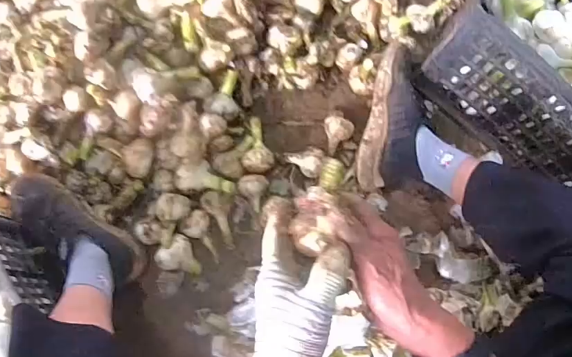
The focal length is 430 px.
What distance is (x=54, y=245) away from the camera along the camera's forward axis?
598mm

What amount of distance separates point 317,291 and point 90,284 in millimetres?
377

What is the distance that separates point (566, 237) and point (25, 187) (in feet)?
2.544

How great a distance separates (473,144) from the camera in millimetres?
751

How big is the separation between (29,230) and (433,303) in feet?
1.996

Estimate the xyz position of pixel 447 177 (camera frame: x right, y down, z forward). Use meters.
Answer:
(0.242, -0.003, 0.606)

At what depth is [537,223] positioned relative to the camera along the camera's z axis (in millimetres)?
471

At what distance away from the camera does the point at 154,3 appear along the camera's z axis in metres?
0.652

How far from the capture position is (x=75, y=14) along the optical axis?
0.606m

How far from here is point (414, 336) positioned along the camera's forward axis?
0.327 meters

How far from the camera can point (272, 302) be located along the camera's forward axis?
325mm

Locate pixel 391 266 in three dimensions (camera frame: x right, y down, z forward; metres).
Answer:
(0.086, 0.071, 0.336)

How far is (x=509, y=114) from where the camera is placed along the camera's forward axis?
654 millimetres

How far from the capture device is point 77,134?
0.669 metres

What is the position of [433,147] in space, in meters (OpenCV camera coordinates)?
(0.231, -0.049, 0.640)
